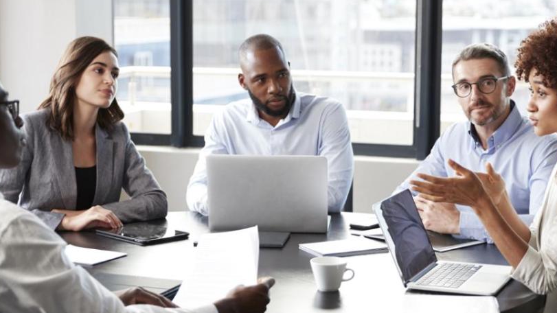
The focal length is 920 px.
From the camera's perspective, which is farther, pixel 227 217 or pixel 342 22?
pixel 342 22

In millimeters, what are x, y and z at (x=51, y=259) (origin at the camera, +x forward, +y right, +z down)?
(1569, -383, 175)

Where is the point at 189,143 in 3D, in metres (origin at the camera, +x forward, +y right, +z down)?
(4.98, -0.48, -0.07)

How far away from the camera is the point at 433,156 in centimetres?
336

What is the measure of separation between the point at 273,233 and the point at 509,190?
89 centimetres

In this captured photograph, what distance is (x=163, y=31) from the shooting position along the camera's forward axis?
199 inches

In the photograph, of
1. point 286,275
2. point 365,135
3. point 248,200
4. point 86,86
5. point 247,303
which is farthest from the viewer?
point 365,135

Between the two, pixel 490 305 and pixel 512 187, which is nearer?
pixel 490 305

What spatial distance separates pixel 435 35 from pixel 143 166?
1842 millimetres

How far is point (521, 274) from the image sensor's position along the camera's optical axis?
2.12 meters

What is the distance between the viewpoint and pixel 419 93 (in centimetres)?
454

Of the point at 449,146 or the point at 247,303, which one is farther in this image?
the point at 449,146

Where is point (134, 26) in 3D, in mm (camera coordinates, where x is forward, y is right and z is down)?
(5080, -785, -709)

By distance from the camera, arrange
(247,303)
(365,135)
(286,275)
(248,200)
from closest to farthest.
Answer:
(247,303)
(286,275)
(248,200)
(365,135)

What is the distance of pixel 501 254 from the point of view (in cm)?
251

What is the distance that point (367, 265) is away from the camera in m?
2.39

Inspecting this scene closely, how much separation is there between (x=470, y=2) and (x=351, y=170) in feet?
4.86

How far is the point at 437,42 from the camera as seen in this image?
14.8 feet

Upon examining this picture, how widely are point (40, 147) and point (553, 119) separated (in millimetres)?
1741

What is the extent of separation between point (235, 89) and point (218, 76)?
12cm

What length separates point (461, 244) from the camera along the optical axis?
104 inches

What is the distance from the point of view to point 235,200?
8.94 ft

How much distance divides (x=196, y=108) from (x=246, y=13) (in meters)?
0.58
